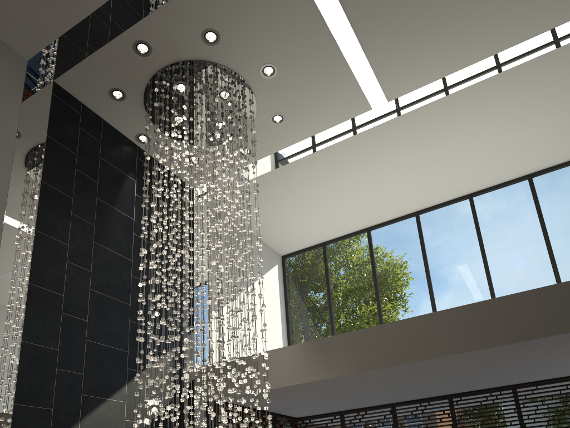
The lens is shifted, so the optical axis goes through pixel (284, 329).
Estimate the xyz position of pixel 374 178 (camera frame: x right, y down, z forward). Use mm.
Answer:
(1334, -2258, 7168)

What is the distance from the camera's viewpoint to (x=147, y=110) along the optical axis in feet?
18.2

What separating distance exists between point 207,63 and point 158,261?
226 centimetres

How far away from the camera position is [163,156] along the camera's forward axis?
6.43 m

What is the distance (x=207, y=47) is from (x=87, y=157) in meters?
1.78

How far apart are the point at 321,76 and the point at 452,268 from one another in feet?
12.0

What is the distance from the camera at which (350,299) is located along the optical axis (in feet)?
27.3

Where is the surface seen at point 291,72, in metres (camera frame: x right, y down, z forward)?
(0.07, -2.83, 5.29)

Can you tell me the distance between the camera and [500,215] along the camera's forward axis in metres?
7.40

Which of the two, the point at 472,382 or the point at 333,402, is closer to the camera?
the point at 472,382

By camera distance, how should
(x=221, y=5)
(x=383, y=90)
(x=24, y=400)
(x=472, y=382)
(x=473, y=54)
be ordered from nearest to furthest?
(x=24, y=400), (x=221, y=5), (x=473, y=54), (x=383, y=90), (x=472, y=382)

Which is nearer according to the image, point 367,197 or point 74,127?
point 74,127

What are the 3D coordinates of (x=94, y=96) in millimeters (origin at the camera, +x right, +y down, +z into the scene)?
(-2155, -2628, 5425)

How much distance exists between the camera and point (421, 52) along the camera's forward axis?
5.15 m

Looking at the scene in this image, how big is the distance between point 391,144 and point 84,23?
389 centimetres

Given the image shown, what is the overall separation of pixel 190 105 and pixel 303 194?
2336mm

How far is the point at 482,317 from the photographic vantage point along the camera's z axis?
4.88 meters

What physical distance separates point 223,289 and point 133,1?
372cm

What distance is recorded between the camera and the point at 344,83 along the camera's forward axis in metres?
5.49

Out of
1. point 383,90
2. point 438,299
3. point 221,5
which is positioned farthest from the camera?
point 438,299

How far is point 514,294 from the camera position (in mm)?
4782

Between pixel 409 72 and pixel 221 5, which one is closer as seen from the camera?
pixel 221 5

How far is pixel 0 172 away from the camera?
4.40 meters
